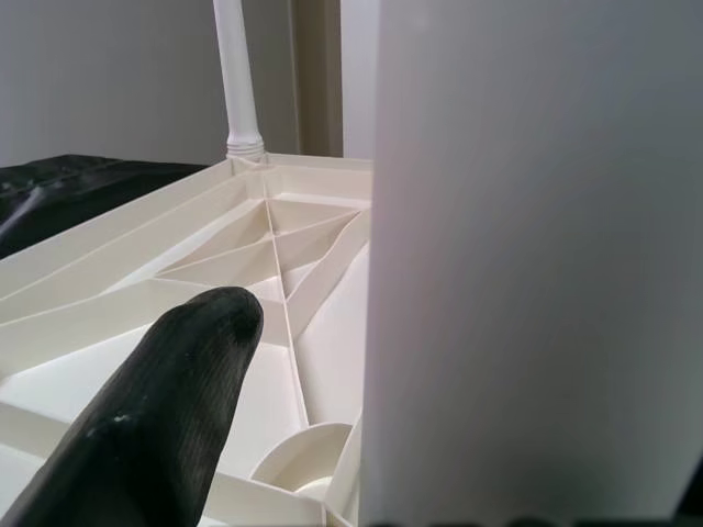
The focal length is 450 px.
What's the distance to the spot at (193, 383) from the camera position? No need to be exact.
The distance between the lens and the spot at (193, 383) is 7 centimetres.
Does the spot at (227, 340) fall at a range of less than 4.3 centimetres from the camera? Answer yes or no.
no
Is the spot at (166, 327) in excess of 18 centimetres from the lens? Answer yes or no.
no
